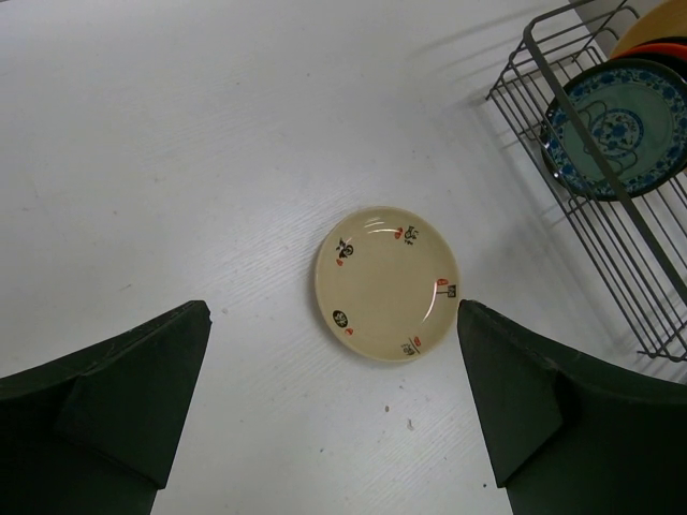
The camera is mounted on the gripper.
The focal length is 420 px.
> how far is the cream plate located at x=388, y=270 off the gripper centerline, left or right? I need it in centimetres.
For the cream plate located at x=388, y=270: 4.8 cm to the right.
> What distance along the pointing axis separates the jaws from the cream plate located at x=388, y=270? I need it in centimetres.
It's 17.6 cm.
